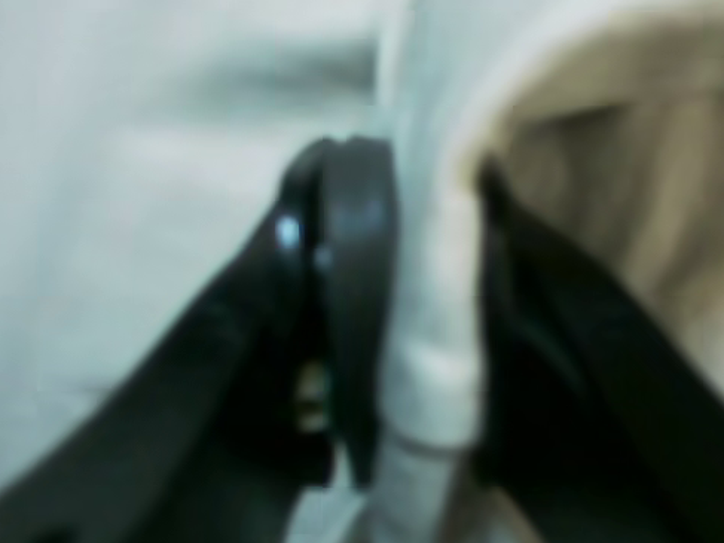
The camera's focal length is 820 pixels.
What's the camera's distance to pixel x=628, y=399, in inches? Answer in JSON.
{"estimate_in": 2.8}
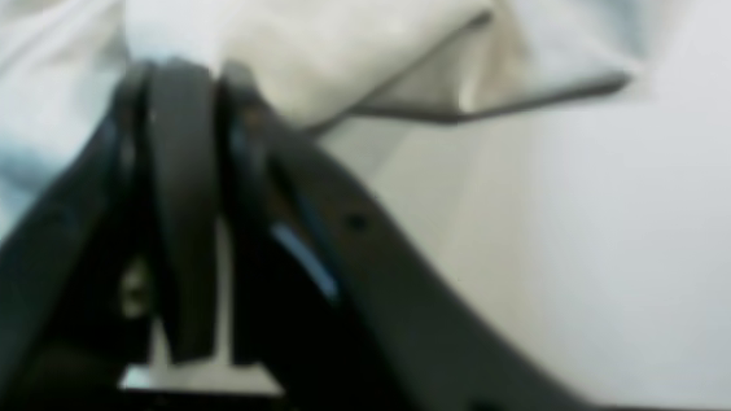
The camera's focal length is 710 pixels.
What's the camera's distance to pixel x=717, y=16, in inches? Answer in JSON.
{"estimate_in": 8.1}
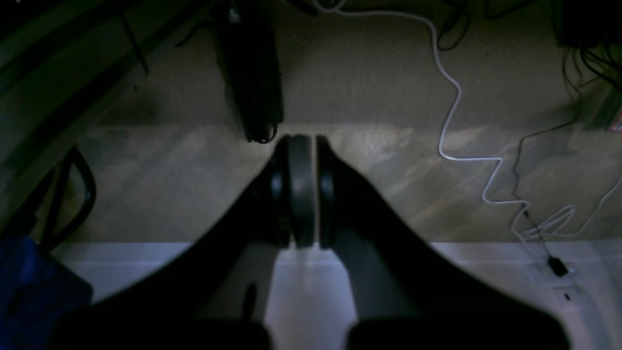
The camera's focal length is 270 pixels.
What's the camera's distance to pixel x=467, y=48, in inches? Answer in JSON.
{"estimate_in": 20.9}
